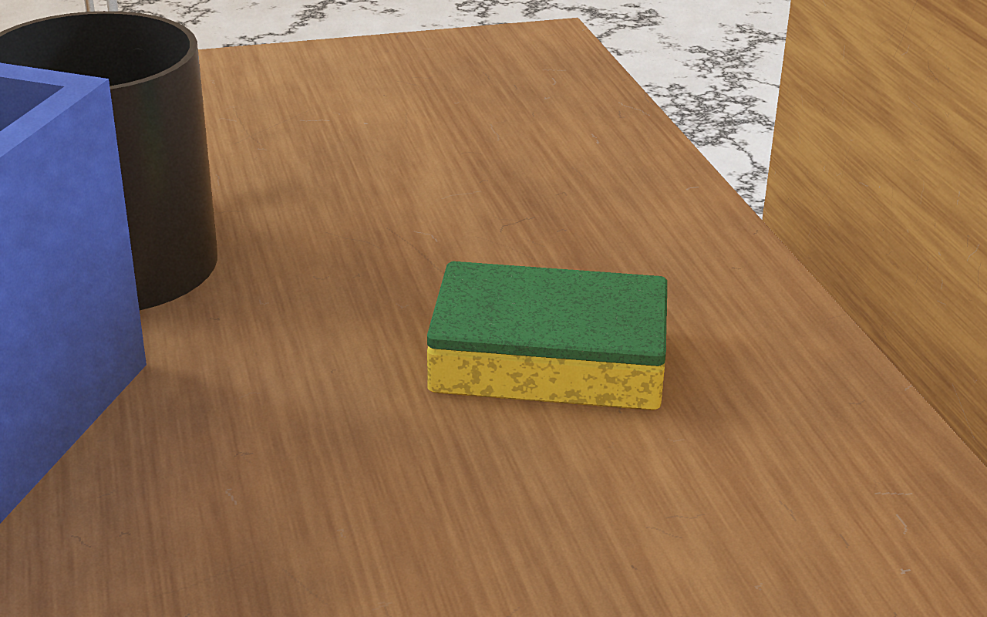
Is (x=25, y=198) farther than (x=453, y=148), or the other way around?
(x=453, y=148)

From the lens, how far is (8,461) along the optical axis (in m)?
0.482

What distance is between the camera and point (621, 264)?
0.638 metres

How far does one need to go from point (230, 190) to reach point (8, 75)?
19.6 centimetres

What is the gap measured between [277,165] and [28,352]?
25.3cm

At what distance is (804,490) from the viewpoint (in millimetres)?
506

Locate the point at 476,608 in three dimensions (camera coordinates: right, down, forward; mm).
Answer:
(-5, 94, 453)

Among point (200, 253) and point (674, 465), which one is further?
point (200, 253)

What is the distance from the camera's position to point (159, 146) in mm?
570

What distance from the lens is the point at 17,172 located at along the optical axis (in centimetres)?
45.8

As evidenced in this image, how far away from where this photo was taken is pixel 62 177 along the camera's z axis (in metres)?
0.484

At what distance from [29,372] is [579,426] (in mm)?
196

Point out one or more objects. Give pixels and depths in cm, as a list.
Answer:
- sponge (549,335): 53.8 cm

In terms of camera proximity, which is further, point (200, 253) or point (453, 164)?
point (453, 164)

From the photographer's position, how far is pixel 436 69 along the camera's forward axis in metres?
0.823

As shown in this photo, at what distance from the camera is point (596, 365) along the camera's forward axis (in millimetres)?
535

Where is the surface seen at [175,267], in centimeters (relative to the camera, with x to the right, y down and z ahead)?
(-13.2, -1.7, 60.0)

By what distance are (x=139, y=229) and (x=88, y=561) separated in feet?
0.527
